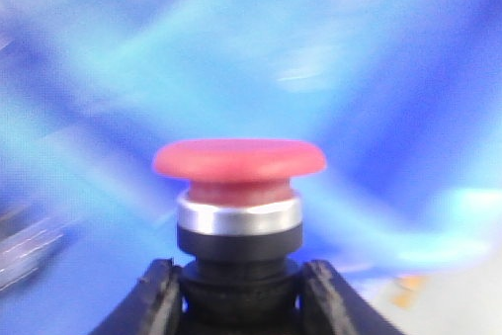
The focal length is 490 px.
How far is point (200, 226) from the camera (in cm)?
10.7
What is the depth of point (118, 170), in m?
0.22
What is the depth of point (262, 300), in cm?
9.2
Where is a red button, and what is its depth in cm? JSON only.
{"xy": [230, 172], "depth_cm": 10.0}
